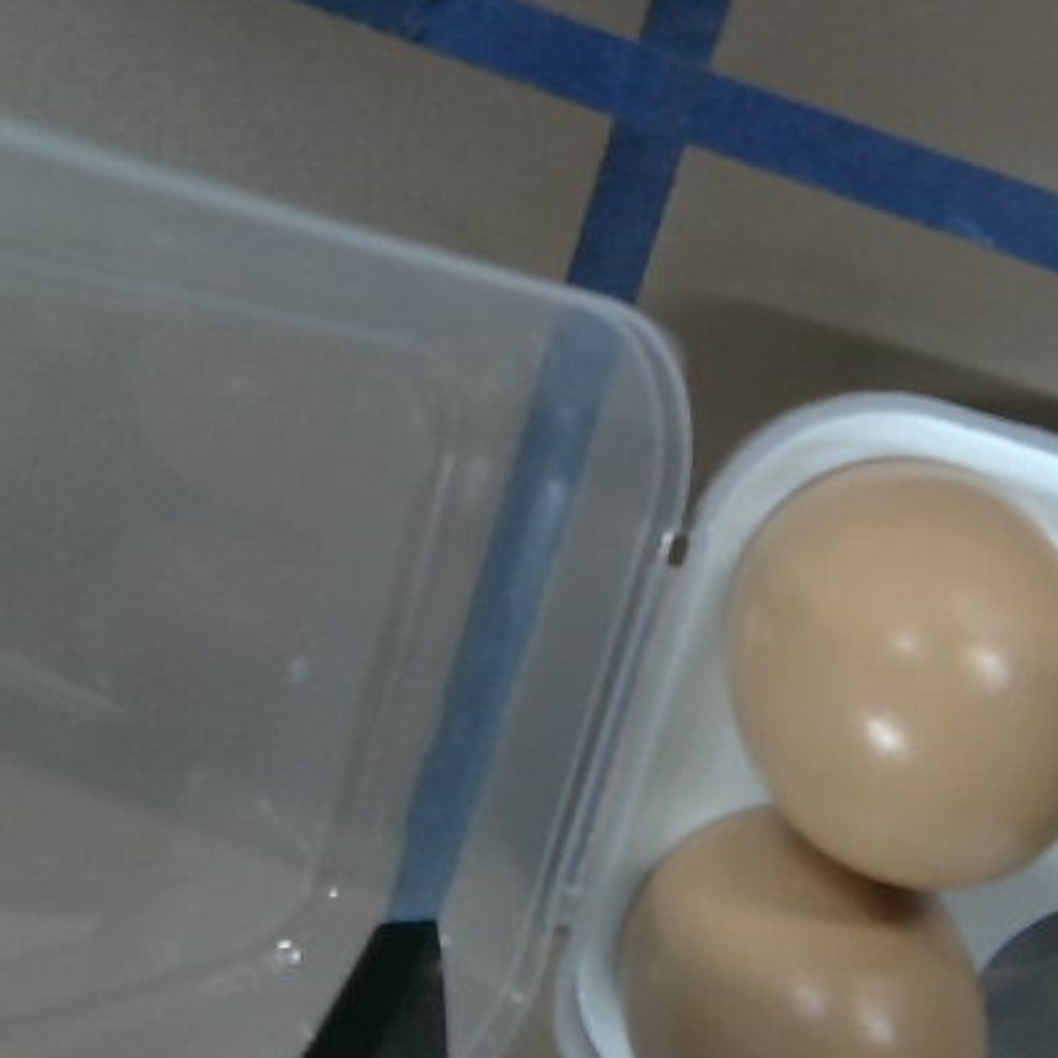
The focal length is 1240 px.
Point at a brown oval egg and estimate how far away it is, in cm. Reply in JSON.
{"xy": [925, 699], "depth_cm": 12.4}
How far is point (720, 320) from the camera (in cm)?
17.2
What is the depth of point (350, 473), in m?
0.173
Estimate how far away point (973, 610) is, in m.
0.126
